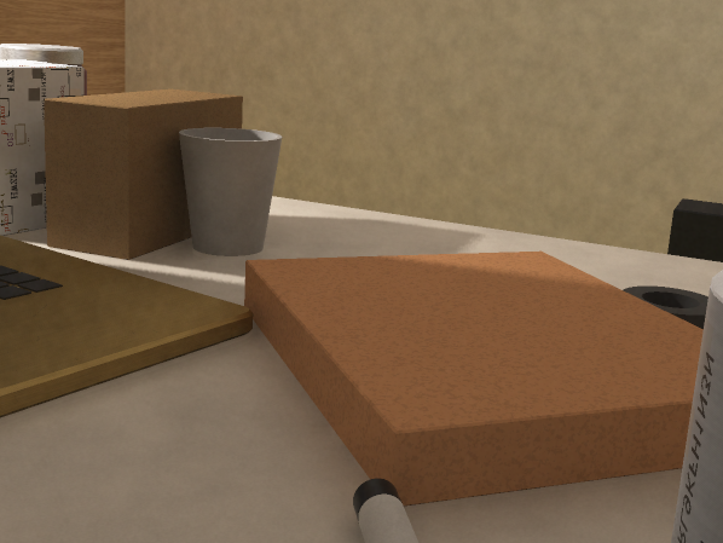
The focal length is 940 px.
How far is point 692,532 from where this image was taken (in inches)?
8.57

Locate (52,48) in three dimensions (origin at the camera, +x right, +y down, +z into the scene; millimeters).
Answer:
(-264, -191, 809)

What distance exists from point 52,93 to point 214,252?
16.6cm

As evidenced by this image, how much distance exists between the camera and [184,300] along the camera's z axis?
1.628 ft

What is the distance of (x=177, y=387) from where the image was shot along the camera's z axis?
41.4 centimetres

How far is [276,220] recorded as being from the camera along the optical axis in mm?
757

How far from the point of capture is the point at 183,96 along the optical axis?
2.260 ft

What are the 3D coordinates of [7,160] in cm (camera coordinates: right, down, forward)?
(-24.1, -7.6, 64.7)

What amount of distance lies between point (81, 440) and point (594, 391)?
196 mm

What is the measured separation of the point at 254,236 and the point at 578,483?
34.9cm

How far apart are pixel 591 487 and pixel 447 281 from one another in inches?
7.02

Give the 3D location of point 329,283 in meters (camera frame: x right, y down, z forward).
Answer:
(-0.016, 0.006, 0.483)

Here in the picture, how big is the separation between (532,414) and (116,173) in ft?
1.190

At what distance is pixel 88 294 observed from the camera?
0.497m

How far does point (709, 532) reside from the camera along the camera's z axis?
0.691ft

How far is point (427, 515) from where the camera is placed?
0.318 m

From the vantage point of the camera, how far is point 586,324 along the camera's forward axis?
44.0cm
